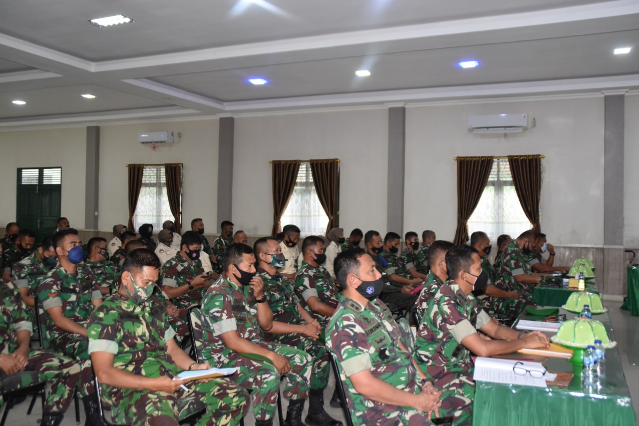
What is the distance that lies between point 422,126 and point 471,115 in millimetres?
882

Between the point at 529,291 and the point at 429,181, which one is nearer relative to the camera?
the point at 529,291

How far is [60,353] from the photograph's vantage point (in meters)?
3.44

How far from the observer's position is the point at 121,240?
7590 mm

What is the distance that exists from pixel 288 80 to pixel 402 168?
8.56 ft

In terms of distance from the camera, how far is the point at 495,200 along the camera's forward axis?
9.20 meters

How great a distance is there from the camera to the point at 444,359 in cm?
275

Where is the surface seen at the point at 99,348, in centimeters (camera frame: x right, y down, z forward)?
(-102, 63, 245)

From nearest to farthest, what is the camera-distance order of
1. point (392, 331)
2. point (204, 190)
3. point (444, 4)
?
point (392, 331) → point (444, 4) → point (204, 190)

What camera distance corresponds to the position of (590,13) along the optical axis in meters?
5.38

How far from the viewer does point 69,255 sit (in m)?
3.73

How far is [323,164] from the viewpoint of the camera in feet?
33.1

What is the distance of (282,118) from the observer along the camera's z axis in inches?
414

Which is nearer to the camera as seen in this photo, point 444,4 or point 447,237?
point 444,4

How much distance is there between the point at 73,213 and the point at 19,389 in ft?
34.4

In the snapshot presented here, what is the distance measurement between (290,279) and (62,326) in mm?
3269

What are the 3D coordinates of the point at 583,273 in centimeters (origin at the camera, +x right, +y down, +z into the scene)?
(266, 61, 532)

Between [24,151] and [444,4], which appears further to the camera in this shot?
[24,151]

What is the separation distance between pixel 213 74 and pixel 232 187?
3.27m

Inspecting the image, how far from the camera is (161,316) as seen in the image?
9.10 ft

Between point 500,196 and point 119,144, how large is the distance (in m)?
8.32

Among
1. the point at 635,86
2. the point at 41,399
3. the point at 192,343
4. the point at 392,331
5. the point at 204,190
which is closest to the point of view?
the point at 392,331

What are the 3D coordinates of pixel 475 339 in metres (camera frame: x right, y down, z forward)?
(0.76, 0.62, 2.57)
